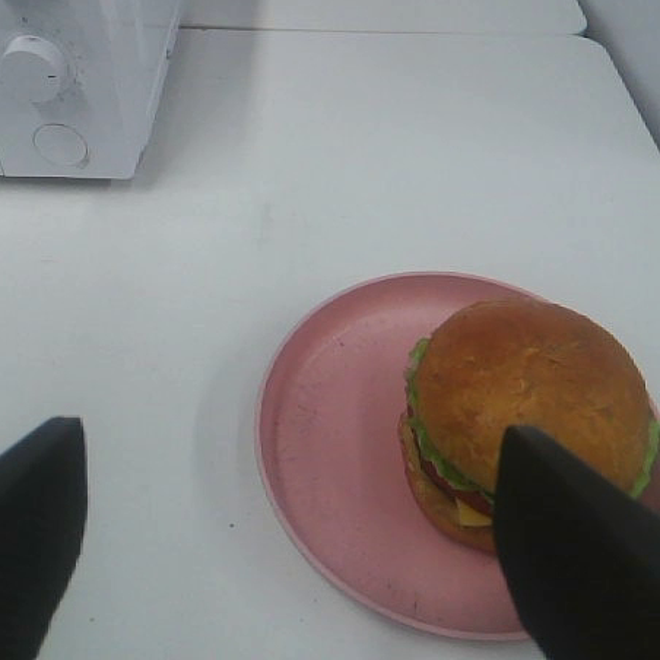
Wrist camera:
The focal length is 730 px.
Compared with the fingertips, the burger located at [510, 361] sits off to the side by 8.7 cm right.
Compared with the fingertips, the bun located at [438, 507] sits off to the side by 6.8 cm right.
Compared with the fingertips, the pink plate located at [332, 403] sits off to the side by 2.4 cm right.
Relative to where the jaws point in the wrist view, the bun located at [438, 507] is 14.5 cm down.
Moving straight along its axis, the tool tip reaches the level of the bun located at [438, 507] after 17.6 cm.
